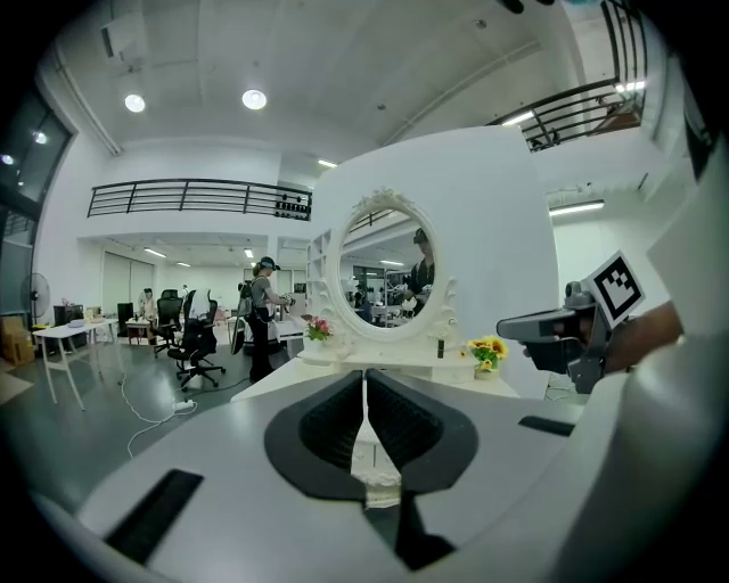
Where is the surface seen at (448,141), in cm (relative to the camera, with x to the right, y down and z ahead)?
(62.6, -111.4, 97.6)

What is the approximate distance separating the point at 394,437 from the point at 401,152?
1.940 m

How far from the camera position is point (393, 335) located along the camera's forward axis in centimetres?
74.1

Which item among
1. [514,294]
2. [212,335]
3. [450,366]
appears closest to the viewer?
[450,366]

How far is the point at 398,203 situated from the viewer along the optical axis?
73.3cm

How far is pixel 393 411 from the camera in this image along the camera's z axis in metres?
0.079

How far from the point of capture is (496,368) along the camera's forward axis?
0.547 meters

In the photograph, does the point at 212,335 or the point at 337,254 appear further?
the point at 212,335

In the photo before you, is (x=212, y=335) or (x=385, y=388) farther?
(x=212, y=335)

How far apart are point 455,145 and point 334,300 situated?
4.447 ft

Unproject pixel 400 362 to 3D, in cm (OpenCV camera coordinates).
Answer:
(13.8, 28.3, 63.1)

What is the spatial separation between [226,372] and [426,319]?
8.898 ft

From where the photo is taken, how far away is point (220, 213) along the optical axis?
110.92 inches

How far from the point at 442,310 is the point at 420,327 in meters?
0.121

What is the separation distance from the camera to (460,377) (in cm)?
58.1

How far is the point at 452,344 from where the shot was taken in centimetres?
69.3

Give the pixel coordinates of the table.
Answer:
(341,370)

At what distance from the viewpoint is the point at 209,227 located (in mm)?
2683
